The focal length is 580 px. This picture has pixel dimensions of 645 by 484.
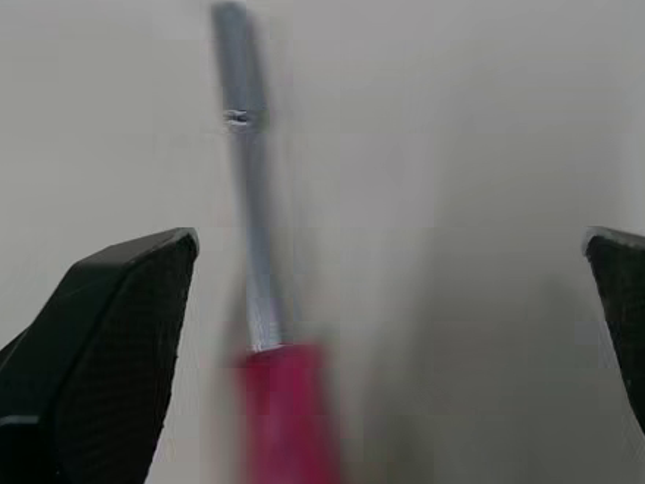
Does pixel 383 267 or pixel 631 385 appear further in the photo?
pixel 383 267

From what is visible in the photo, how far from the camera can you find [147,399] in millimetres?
81

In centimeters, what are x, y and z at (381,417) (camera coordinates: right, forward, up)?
(1.3, 12.8, -3.8)

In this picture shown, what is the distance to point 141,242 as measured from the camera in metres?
0.089

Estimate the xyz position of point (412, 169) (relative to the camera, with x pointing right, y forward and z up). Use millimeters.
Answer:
(23, 148, 19)

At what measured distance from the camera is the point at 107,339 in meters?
0.068

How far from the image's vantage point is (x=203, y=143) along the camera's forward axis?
14.1cm

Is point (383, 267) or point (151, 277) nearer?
point (151, 277)

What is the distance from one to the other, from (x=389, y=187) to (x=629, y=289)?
0.228 feet

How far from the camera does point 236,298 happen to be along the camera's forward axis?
131 millimetres

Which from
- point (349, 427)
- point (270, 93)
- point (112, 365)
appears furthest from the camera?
point (270, 93)

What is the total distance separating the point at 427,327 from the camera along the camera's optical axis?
0.136m

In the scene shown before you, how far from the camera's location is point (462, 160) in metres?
0.150

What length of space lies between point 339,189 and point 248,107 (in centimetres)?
3.1

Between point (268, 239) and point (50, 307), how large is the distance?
7.2 cm

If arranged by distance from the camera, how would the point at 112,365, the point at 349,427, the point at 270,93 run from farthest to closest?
the point at 270,93 → the point at 349,427 → the point at 112,365

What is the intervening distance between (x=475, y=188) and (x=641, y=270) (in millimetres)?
69

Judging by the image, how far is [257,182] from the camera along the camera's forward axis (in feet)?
0.461

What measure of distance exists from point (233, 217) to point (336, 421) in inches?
2.02

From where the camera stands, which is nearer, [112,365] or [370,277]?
[112,365]

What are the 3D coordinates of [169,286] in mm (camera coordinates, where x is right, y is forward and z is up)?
(-23, 89, -7)

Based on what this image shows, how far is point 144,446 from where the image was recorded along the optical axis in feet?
0.263
